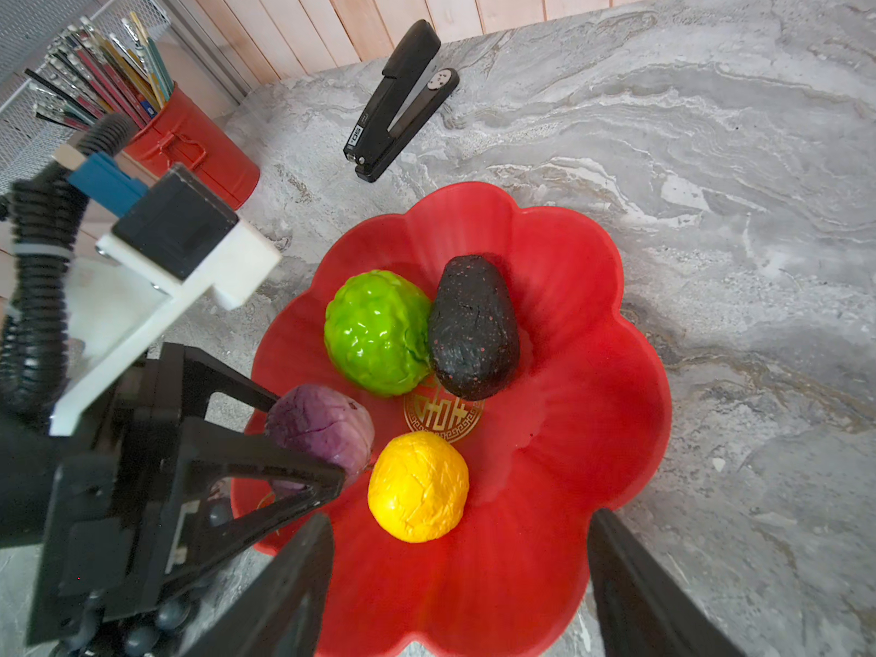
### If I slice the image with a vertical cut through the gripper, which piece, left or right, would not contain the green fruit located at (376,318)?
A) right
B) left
A

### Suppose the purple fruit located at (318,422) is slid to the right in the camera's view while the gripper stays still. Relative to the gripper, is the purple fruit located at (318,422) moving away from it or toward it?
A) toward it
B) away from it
A

